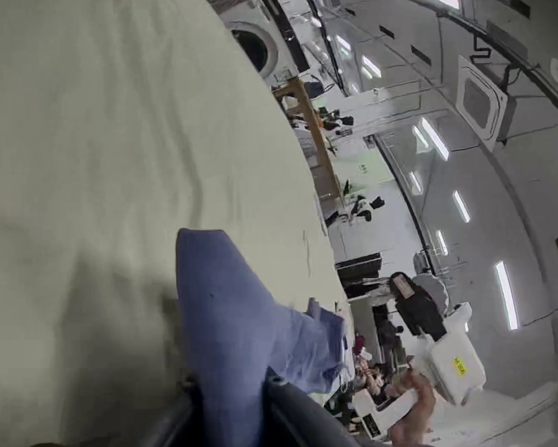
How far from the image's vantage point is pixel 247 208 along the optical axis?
11.26 inches

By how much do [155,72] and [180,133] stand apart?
6.1 centimetres

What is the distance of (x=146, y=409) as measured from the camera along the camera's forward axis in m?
0.079

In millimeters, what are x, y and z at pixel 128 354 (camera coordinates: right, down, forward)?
(-66, 58, 84)

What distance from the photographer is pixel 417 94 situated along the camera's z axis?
238.86 inches

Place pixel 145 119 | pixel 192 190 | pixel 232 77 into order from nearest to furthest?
pixel 145 119 → pixel 192 190 → pixel 232 77

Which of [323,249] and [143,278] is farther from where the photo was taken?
[323,249]

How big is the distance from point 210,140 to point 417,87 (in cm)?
820.4

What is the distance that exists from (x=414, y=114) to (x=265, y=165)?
8.152 meters

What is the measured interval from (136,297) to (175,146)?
0.398 feet

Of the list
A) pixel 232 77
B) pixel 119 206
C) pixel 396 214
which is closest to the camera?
pixel 119 206

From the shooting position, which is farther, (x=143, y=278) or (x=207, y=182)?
(x=207, y=182)

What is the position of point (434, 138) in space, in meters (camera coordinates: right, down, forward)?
(3.656, -2.031, 4.901)

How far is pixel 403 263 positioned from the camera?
5.267 metres

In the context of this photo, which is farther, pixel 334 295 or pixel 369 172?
pixel 369 172

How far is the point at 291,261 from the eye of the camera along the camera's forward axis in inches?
16.70

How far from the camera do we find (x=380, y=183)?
5257mm

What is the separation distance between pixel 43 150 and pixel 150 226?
7.2cm

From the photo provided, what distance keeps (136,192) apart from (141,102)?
75mm

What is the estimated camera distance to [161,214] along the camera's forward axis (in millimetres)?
139

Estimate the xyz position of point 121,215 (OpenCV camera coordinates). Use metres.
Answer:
(-0.079, -0.006, 0.106)

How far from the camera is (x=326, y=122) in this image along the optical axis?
4.564 metres

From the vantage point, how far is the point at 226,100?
1.101 ft
